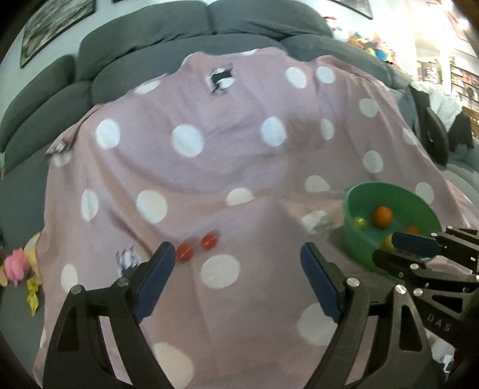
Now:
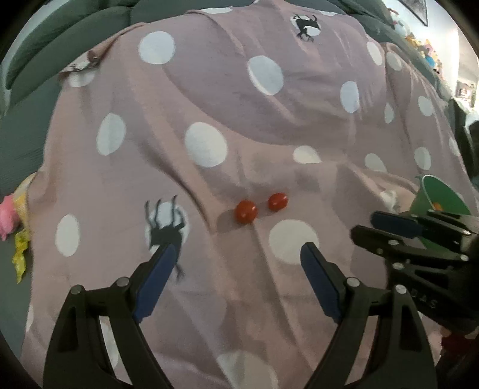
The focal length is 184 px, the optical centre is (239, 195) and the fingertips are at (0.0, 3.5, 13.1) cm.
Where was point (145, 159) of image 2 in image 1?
[112, 222]
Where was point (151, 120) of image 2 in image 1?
[113, 193]
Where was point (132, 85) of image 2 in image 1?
[97, 166]
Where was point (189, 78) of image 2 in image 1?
[133, 156]
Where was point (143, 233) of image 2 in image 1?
[117, 273]
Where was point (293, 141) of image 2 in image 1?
[226, 188]
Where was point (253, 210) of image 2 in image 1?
[188, 251]
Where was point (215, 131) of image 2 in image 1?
[158, 194]
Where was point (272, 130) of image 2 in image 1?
[204, 184]
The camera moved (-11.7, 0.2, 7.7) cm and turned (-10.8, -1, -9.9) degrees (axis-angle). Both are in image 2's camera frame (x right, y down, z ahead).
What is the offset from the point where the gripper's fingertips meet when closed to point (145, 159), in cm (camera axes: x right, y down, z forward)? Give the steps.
Match in image 1: (112, 222)
Lens distortion: too large to triangulate
Depth ≈ 22.7 cm
Right of the camera ≈ -13.1 cm
Down from the camera ≈ -5.0 cm
Offset = (right, down, depth) − fingertips = (-13.1, -5.0, 22.7) − (0.0, 3.5, 13.1) = (-13.1, -8.5, 9.6) cm
Is that point where the fingertips would close? no
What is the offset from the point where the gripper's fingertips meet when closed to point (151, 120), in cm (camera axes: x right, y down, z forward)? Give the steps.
Match in image 1: (113, 193)
Lens distortion: too large to triangulate
Depth ≈ 21.8 cm
Right of the camera ≈ -12.1 cm
Down from the camera ≈ -10.4 cm
Offset = (right, down, depth) − fingertips = (-12.1, -10.4, 21.8) − (0.0, 3.5, 13.1) = (-12.1, -13.9, 8.7) cm
Is that point where the fingertips would close? no
